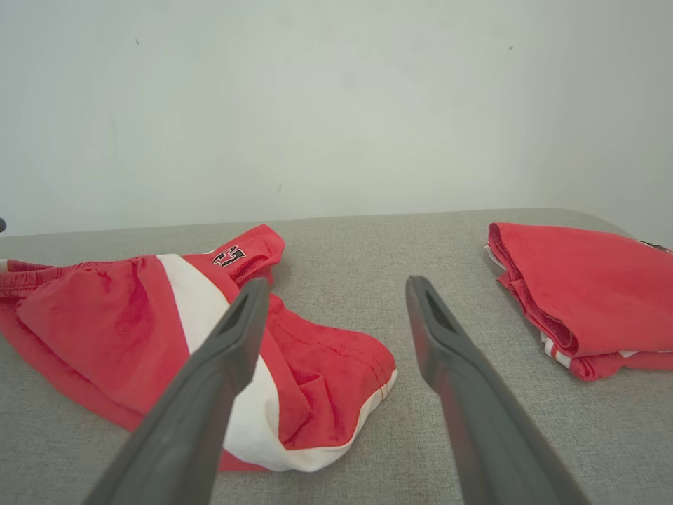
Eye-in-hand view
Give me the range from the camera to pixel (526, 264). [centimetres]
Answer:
About 28.0 cm
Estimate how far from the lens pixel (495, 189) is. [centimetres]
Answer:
About 62.7 cm
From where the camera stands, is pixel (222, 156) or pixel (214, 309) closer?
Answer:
Pixel (214, 309)
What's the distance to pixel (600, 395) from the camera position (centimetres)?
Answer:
About 20.5 cm
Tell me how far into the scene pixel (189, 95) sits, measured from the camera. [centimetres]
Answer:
About 58.5 cm
